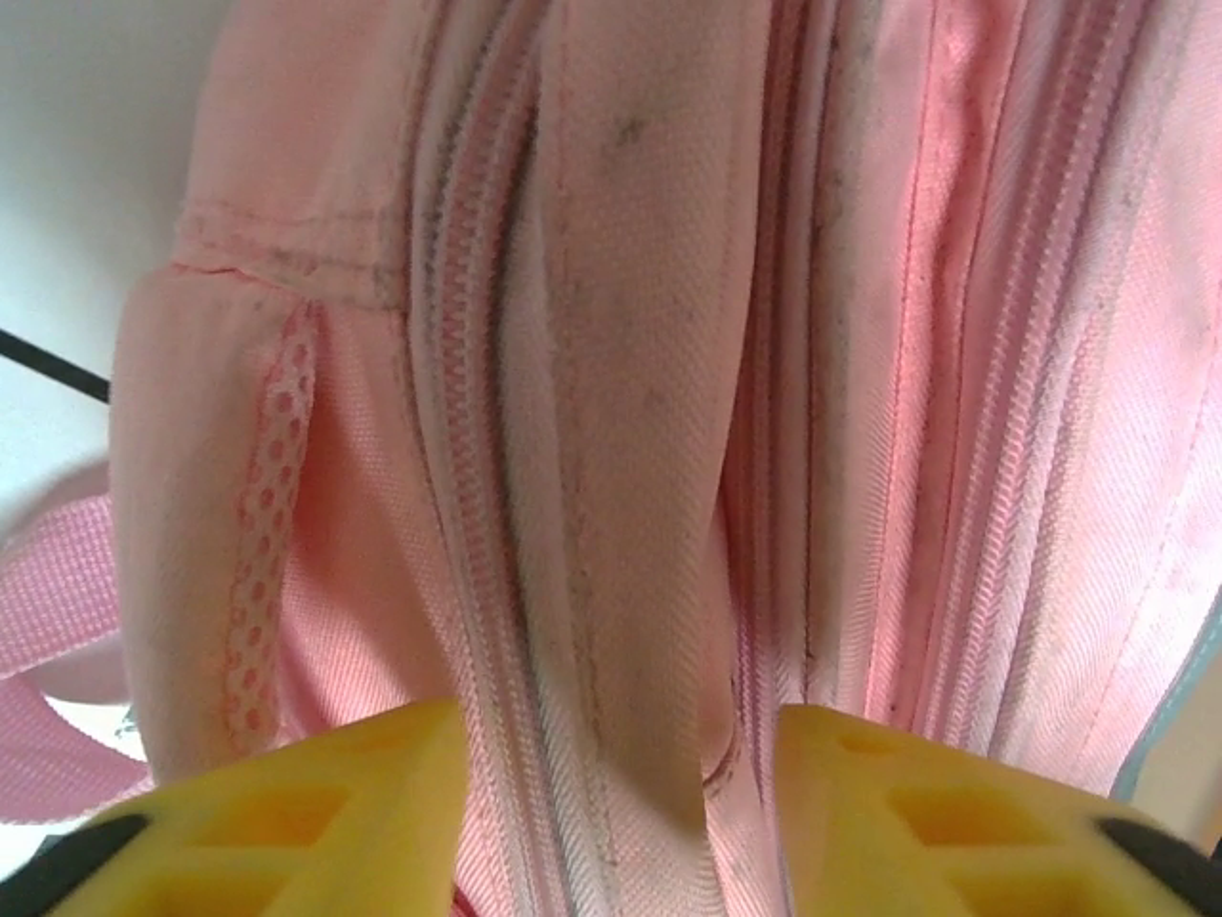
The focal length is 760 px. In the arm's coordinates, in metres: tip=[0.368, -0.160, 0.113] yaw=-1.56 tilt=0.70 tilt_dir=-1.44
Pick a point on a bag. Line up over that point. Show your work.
Bag: pixel (634, 377)
Spot straight below the gripper: (618, 738)
Gap right in the picture ≈ 0.004 m
Gap up in the picture ≈ 0.045 m
Picture right, in the arm's axes = (cos(yaw), sin(yaw)) = (cos(-1.56), sin(-1.56)) = (0.011, -1.000)
Picture up, in the arm's axes = (-sin(yaw), cos(yaw)) = (1.000, 0.011)
Move = gap right * picture right + gap up * picture up = 0.004 * (0.011, -1.000) + 0.045 * (1.000, 0.011) = (0.045, -0.004) m
Goal = tip + move = (0.368, -0.160) + (0.045, -0.004) = (0.413, -0.164) m
Length of the move = sqrt(0.045^2 + (-0.004)^2) = 0.045 m
Lined up before moving (within 0.02 m)? 0.045 >= 0.02, so no
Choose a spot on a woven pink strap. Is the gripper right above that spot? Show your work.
Woven pink strap: pixel (58, 574)
Spot straight below the gripper: (618, 738)
Gap right in the picture ≈ -0.050 m
Gap up in the picture ≈ -0.005 m, ignoring height (the point only appears above the landing spot because of the viewpoint)
Picture right, in the arm's axes = (cos(yaw), sin(yaw)) = (cos(-1.56), sin(-1.56)) = (0.011, -1.000)
Picture up, in the arm's axes = (-sin(yaw), cos(yaw)) = (1.000, 0.011)
Move = gap right * picture right + gap up * picture up = -0.050 * (0.011, -1.000) + (-0.005) * (1.000, 0.011) = (-0.006, 0.050) m
Goal = tip + move = (0.368, -0.160) + (-0.006, 0.050) = (0.362, -0.110) m
Length of the move = sqrt((-0.006)^2 + 0.050^2) = 0.050 m
Lined up (within 0.02 m)? 0.050 >= 0.02, so no
